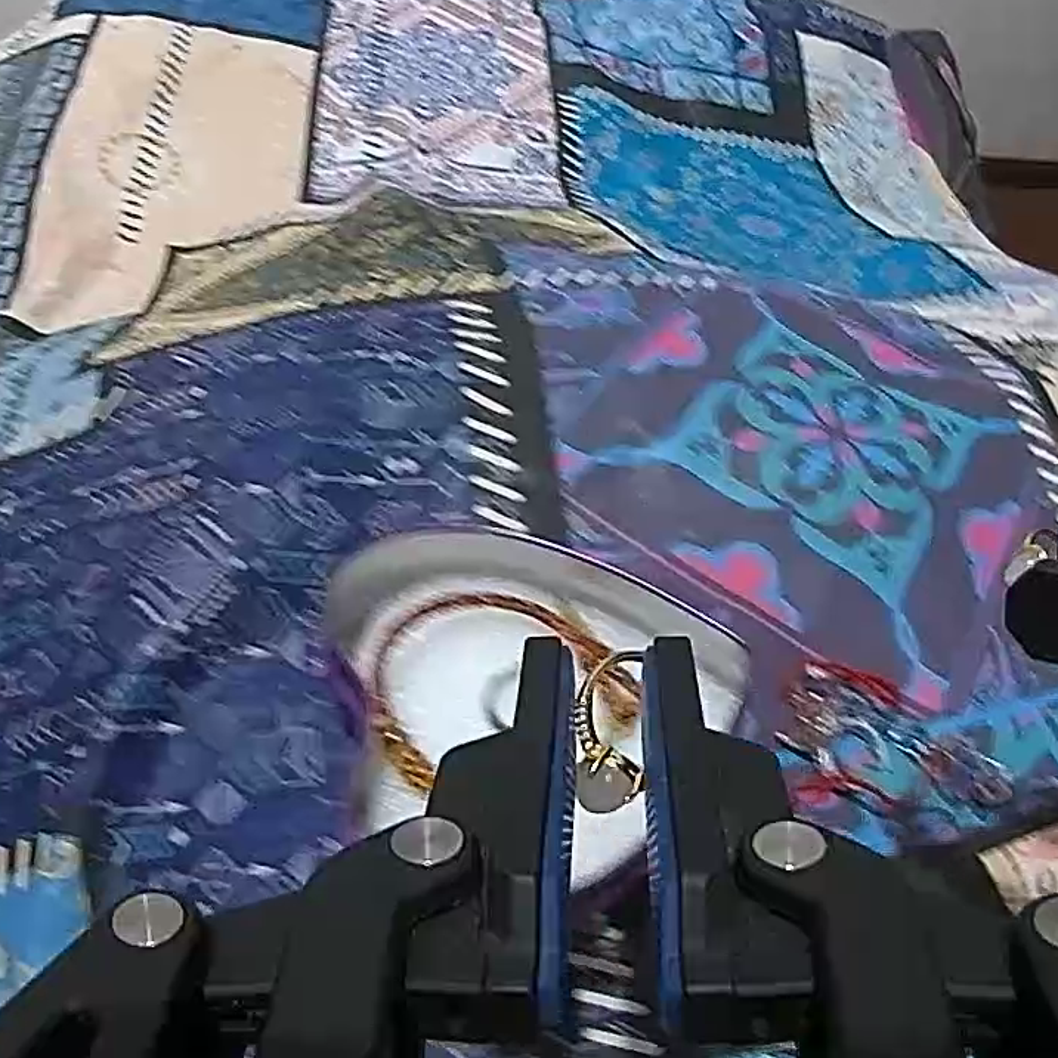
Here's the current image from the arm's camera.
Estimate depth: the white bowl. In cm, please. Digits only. 20.0
